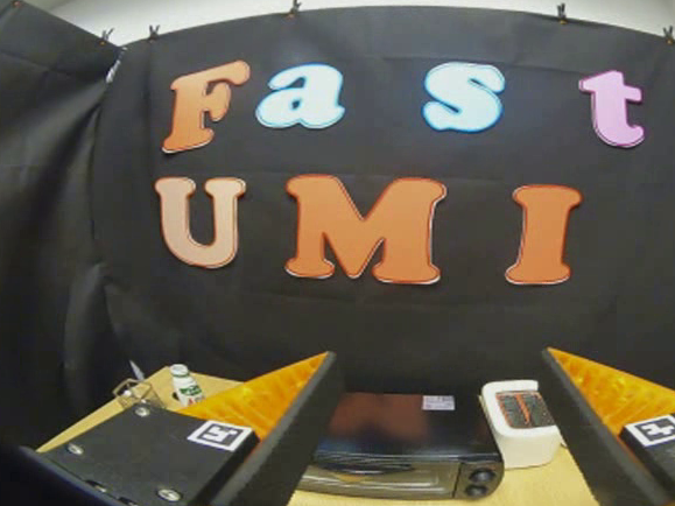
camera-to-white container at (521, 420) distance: 59.4 cm
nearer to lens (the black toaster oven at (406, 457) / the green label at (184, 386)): The black toaster oven
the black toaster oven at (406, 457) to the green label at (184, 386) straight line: 52.9 cm
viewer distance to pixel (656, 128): 76.2 cm
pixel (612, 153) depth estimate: 80.5 cm
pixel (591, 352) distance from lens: 85.7 cm
